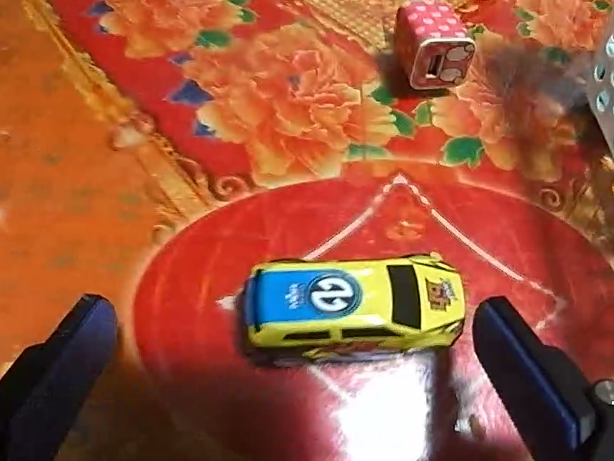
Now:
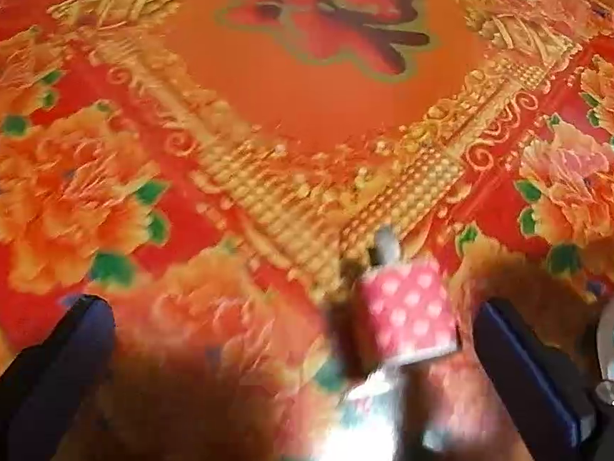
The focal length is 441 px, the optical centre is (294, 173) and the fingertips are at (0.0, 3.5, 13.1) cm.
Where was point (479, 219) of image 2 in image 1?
[485, 22]
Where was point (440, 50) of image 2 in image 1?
out of view
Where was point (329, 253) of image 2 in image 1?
[376, 29]
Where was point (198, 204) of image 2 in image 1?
[278, 4]
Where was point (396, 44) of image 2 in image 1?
out of view
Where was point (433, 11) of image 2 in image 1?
out of view
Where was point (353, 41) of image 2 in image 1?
out of view
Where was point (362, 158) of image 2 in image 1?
out of view
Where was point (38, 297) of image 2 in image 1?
[151, 59]
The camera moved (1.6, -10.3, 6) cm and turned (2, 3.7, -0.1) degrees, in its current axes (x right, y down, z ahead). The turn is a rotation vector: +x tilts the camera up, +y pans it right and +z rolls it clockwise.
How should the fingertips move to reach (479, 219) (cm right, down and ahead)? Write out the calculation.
In image 1: (485, 22)
Lens distortion: too large to triangulate
Depth ≈ 18.7 cm
Right of the camera ≈ 8.4 cm
Down from the camera ≈ 2.1 cm
Offset = (right, down, depth) − fingertips = (8.4, 2.1, 18.7) − (0.0, 3.5, 13.1) = (8.4, -1.4, 5.6) cm
Would the fingertips close on that exact spot? no
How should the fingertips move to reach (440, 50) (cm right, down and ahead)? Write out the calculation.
In image 1: out of view, so can't triangulate
Depth ≈ 26.0 cm
Right of the camera ≈ 9.2 cm
Down from the camera ≈ -7.8 cm
Offset = (right, down, depth) − fingertips = (9.2, -7.8, 26.0) − (0.0, 3.5, 13.1) = (9.2, -11.3, 12.9) cm
Would the fingertips close on that exact spot? no
